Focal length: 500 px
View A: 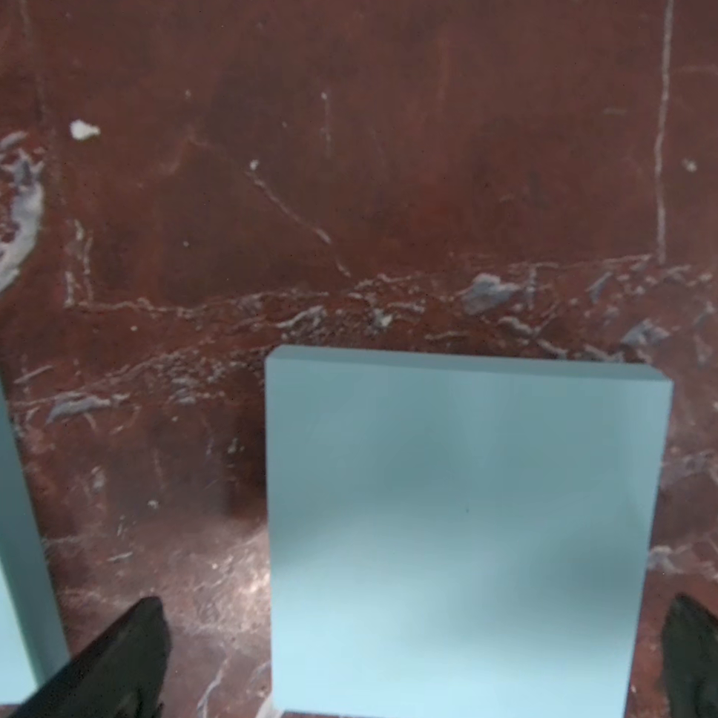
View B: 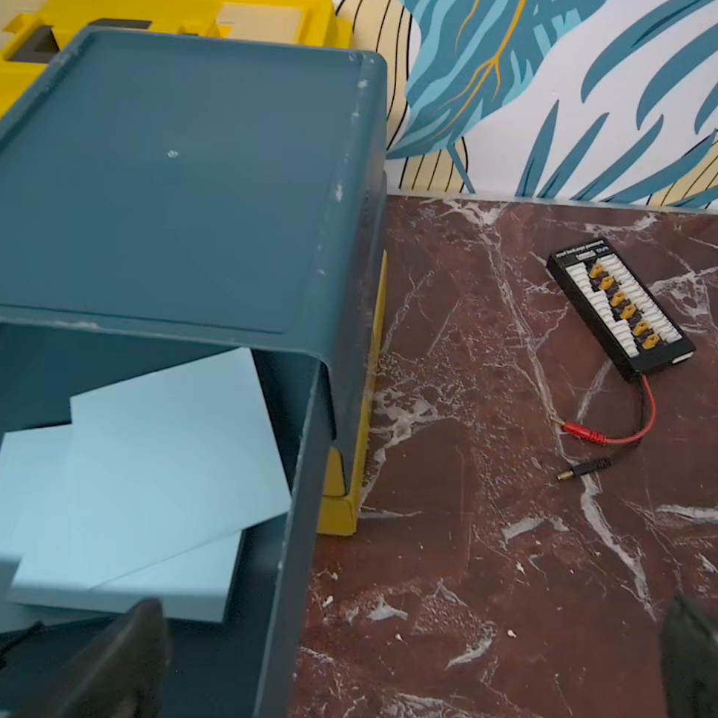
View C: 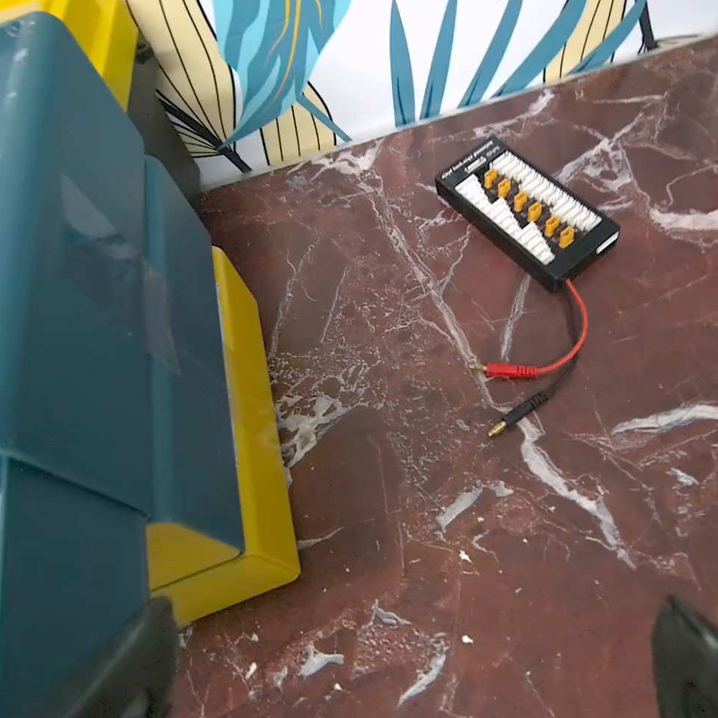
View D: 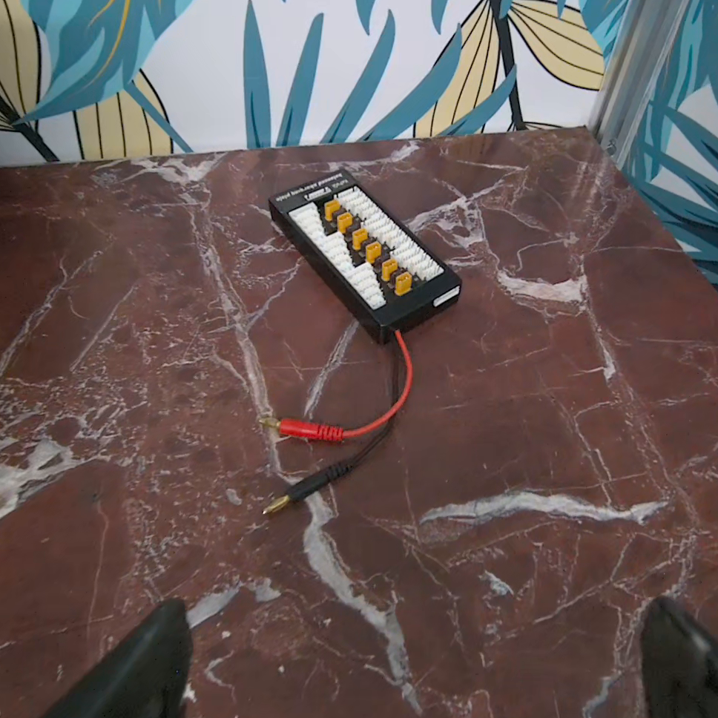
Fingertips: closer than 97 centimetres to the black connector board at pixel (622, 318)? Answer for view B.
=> Yes.
